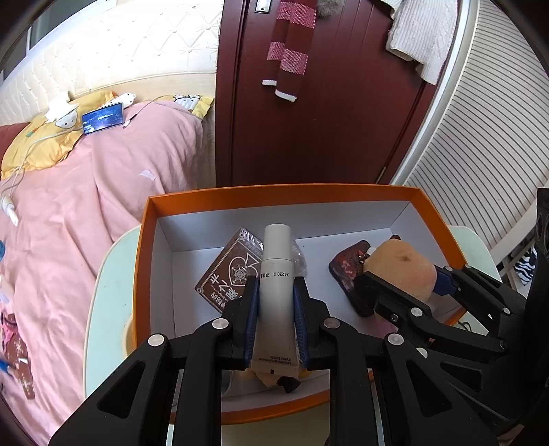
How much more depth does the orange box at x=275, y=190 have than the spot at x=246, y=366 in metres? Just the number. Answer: 0.070
